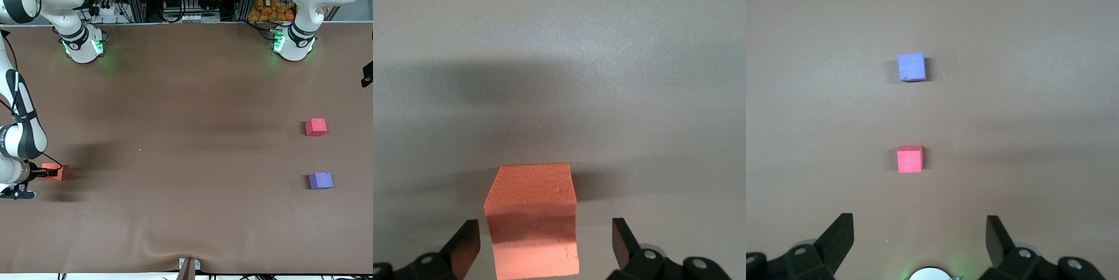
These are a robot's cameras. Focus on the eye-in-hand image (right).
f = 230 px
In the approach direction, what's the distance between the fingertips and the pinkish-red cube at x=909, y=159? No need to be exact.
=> roughly 42 centimeters
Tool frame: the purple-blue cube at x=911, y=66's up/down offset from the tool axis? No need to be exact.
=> 21 centimeters up
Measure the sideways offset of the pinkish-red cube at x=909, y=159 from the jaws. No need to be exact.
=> 6 centimeters left
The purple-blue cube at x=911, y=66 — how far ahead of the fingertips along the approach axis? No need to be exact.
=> roughly 39 centimeters
